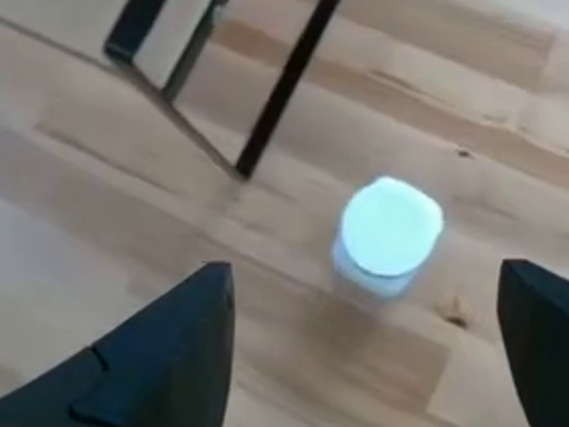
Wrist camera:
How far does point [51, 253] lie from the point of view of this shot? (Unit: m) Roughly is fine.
about 0.38 m
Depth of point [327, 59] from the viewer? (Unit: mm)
about 375 mm
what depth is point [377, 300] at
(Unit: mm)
about 347 mm
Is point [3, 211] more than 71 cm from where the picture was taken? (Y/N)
N
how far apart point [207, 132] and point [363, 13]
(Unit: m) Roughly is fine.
about 0.11 m
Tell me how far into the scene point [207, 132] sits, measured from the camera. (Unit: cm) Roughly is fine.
about 38 cm
